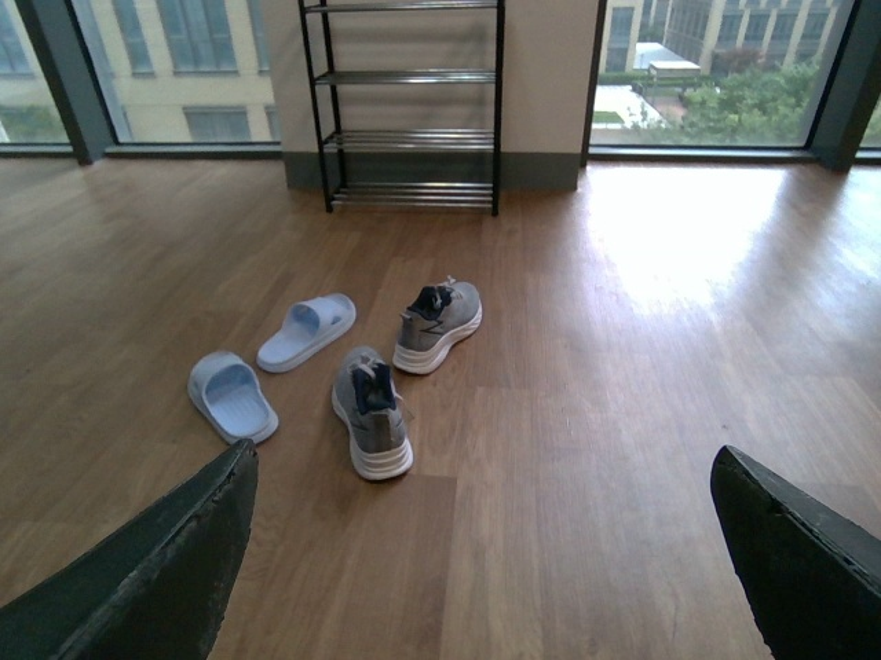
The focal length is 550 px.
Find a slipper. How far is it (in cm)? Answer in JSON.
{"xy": [317, 322], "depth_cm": 100.6}
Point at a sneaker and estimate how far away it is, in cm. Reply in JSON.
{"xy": [445, 315], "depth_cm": 94.9}
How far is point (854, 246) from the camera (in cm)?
134.5
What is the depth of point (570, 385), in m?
0.901
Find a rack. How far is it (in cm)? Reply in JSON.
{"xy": [482, 143], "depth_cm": 164.0}
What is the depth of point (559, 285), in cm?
119.5
